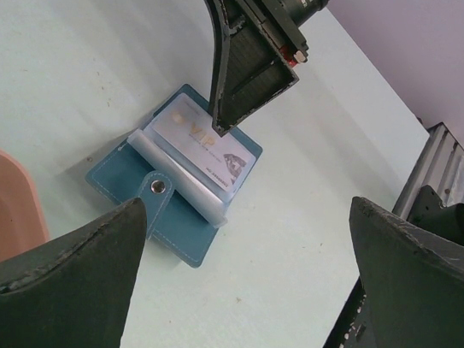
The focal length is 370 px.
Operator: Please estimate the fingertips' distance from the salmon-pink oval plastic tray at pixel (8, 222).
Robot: 17.2 centimetres.
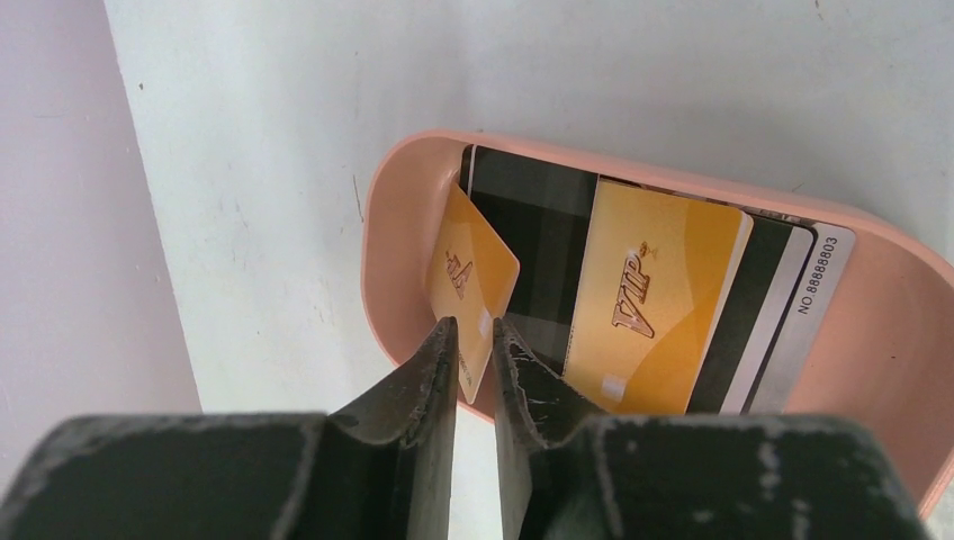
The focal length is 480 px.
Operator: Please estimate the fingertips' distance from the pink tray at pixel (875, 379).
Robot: 11.4 centimetres.
